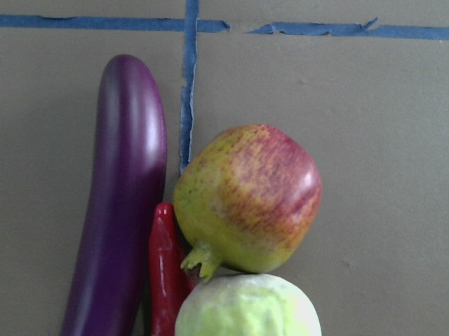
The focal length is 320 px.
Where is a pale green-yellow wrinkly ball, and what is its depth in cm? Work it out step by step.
Location: (242, 304)
Opposite edges: (182, 304), (312, 304)
Span in the image = 312 - 182 = 130 px
Real span ≈ 6.4 cm
Depth = focal length · real span / span in the image = 320 · 6.4 / 130 = 15.8 cm
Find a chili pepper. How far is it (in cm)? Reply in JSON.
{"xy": [170, 283], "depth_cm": 17.2}
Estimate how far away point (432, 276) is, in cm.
21.0
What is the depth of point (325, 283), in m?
0.208
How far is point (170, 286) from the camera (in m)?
0.172
